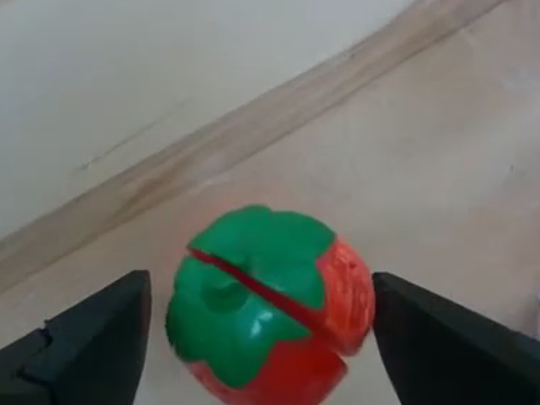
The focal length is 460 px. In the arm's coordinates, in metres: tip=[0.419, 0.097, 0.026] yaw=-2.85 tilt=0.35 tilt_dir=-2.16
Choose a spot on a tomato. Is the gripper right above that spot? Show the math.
Tomato: at (272, 310)
Where the gripper would land: (262, 290)
Offset right in the image ≈ -0.007 m (measured parallel to the ground, though from here the point appears right of the landing spot)
Offset up in the image ≈ 0.004 m
Image right, in the arm's axes = (cos(yaw), sin(yaw)) = (cos(-2.85), sin(-2.85)) = (-0.958, -0.287)
Image up, in the arm's axes = (-sin(yaw), cos(yaw)) = (0.287, -0.958)
Move = offset right * image right + offset up * image up = -0.007 * (-0.958, -0.287) + 0.004 * (0.287, -0.958) = (0.008, -0.002) m
Goal = tip + move = (0.419, 0.097) + (0.008, -0.002) = (0.427, 0.095) m
Length of the move = sqrt(0.008^2 + (-0.002)^2) = 0.008 m
Lined up (within 0.02 m)? 0.008 < 0.02, so yes
